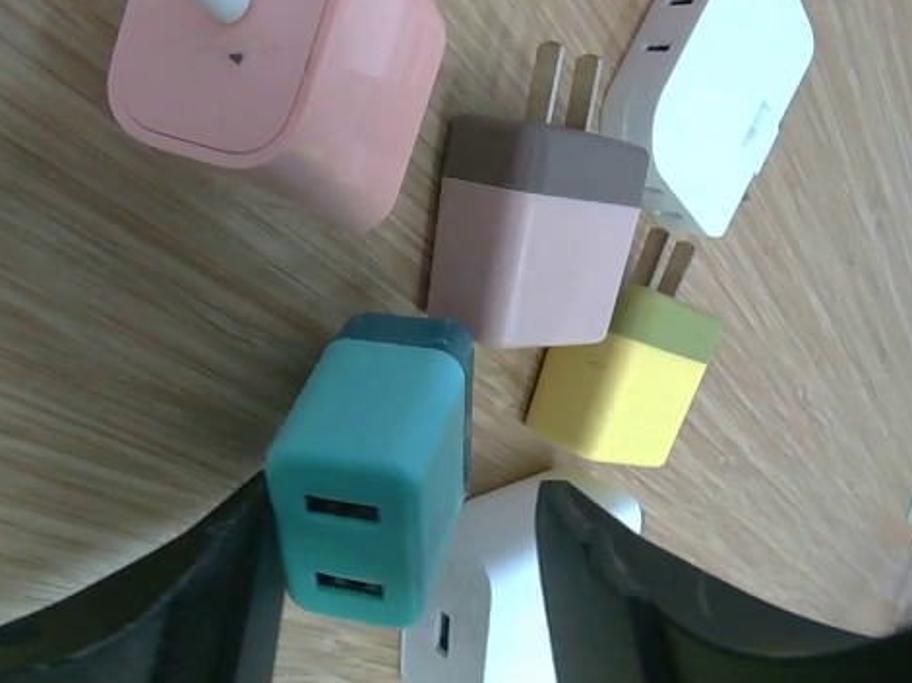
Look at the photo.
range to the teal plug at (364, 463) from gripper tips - 43 mm
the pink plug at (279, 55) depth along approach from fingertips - 10 mm
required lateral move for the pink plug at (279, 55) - left
